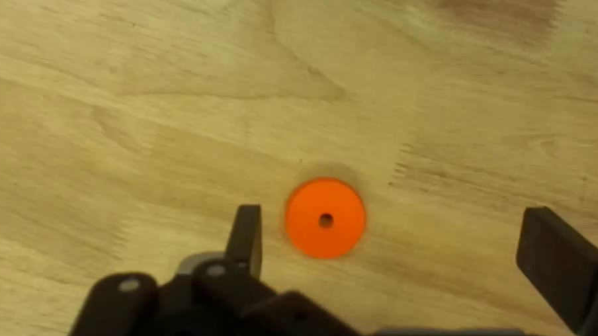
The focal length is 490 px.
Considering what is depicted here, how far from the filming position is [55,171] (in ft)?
0.703

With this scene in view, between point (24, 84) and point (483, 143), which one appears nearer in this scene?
point (24, 84)

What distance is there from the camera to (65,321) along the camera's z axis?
8.79 inches

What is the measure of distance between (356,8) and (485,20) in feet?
0.199

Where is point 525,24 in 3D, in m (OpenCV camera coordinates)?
(0.106, -0.067, 0.226)

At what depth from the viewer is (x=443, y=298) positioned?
9.42 inches

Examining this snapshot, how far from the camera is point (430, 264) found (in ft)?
0.776

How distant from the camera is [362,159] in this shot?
0.227 meters

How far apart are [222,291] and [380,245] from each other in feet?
0.455

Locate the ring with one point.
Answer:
(325, 217)

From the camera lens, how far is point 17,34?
20.6 centimetres

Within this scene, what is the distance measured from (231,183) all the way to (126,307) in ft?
0.409

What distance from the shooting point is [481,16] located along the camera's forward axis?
0.224 metres

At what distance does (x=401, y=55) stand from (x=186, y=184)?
11.5 centimetres

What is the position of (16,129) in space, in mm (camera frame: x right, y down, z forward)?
(-123, -17, 211)

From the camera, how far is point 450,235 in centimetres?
23.6

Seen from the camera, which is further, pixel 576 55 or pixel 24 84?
pixel 576 55

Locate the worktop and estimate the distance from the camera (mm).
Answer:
[38, 125], 211 mm
